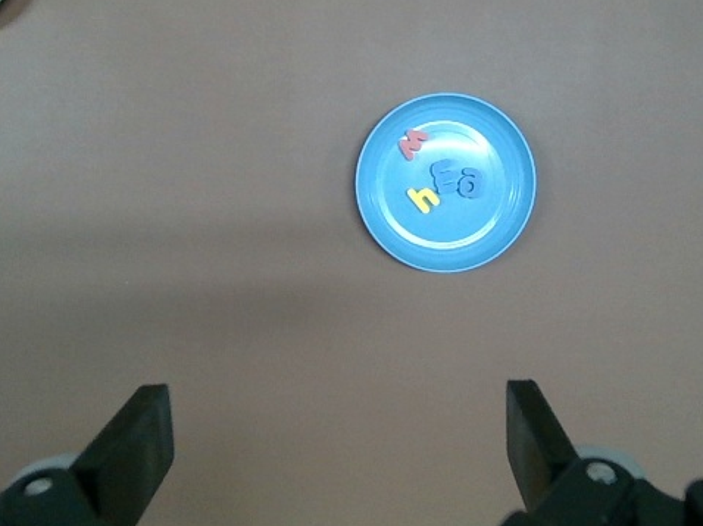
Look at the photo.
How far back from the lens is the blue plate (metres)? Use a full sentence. The distance between the lens and the blue plate is 0.642 m.
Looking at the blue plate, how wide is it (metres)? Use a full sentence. To fit around the blue plate, the fingers should spread 0.196 m.
